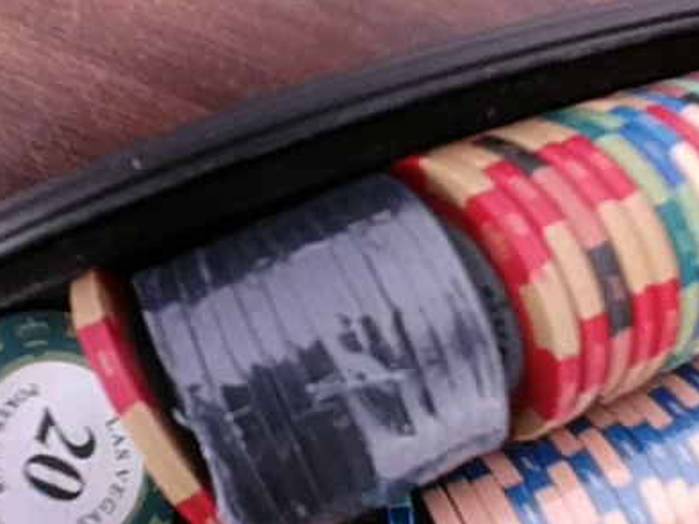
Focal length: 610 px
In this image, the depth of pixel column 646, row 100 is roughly 0.070 m.
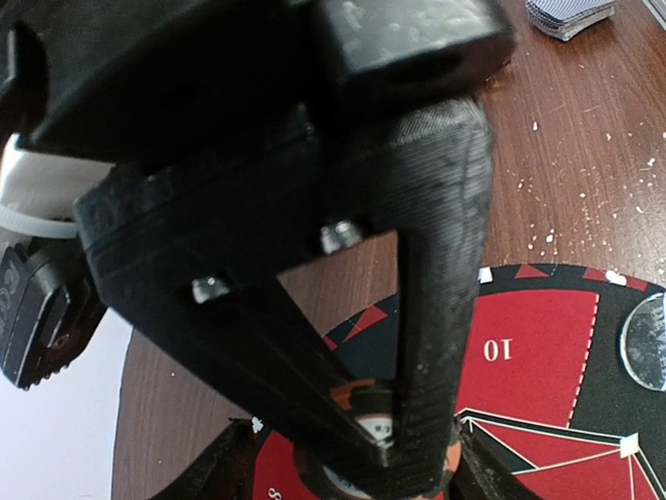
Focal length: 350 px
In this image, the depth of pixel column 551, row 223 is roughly 0.221 m.
